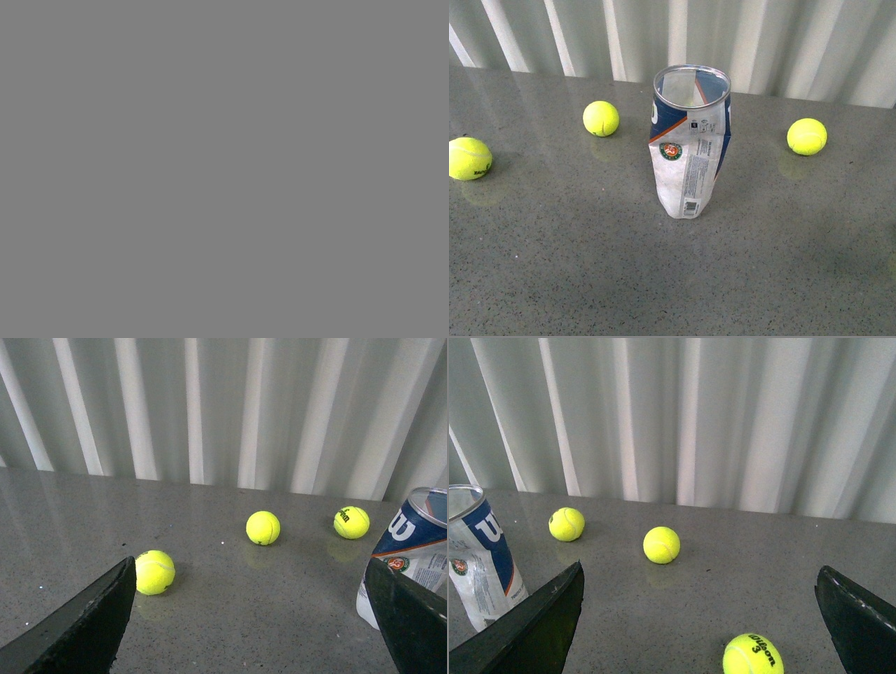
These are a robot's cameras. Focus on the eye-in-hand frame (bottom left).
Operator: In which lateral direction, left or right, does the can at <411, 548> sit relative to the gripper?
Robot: Right.
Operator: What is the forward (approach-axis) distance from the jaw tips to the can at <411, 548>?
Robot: ~17.8 cm.
